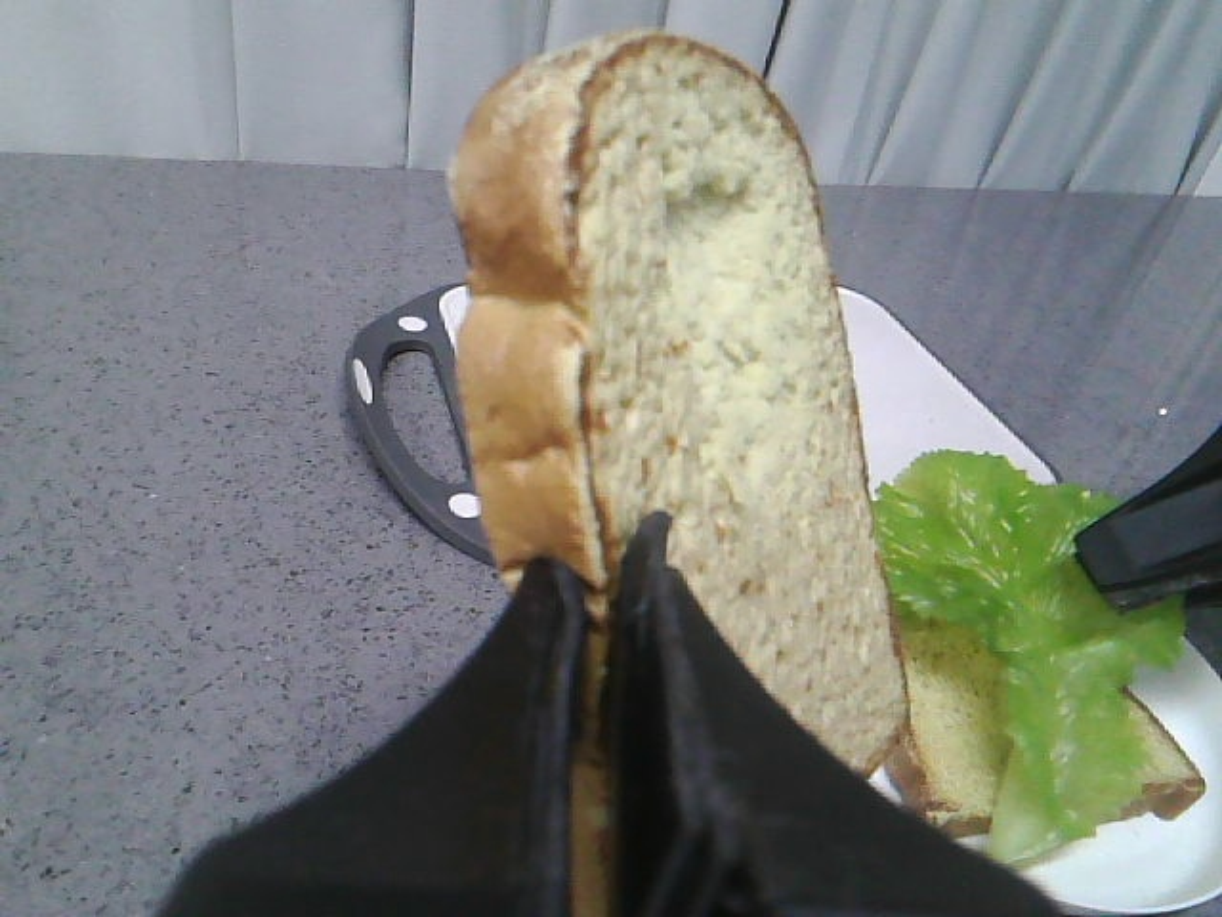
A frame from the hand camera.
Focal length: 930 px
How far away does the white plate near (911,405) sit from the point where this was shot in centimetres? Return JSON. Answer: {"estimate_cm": 54.3}
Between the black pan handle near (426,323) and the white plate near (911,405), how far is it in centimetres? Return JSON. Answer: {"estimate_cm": 28.1}
